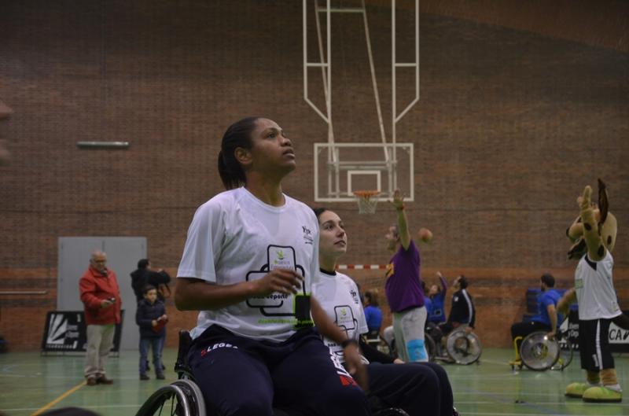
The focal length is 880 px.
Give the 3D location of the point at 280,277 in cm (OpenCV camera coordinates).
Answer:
(-13, 26, 329)

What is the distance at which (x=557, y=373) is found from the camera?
547 inches

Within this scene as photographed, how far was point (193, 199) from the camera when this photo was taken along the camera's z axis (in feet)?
68.8

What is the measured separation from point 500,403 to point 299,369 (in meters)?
6.63

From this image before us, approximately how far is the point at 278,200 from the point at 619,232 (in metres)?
19.0

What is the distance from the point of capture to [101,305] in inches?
462

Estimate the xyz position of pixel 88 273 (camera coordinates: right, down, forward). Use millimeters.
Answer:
(-3107, 897, 12156)

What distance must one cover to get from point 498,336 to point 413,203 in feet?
12.2

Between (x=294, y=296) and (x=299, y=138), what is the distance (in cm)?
1748

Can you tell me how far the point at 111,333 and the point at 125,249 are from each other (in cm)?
873

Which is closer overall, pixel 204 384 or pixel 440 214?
pixel 204 384

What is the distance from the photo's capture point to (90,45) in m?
21.0

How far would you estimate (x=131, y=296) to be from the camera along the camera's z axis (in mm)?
20703

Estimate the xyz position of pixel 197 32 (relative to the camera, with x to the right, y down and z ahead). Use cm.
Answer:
(-278, -418, 2109)

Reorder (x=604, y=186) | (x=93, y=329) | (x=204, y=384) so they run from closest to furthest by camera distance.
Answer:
(x=204, y=384) < (x=604, y=186) < (x=93, y=329)

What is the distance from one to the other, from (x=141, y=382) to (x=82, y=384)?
2.62 ft

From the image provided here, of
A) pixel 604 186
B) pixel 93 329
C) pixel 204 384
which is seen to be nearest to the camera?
pixel 204 384

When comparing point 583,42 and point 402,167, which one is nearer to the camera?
point 402,167

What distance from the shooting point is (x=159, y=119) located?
2103 centimetres

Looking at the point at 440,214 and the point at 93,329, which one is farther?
the point at 440,214

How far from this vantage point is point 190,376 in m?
3.59

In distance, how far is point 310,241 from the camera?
3.79 m

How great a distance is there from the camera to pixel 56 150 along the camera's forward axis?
20859 millimetres
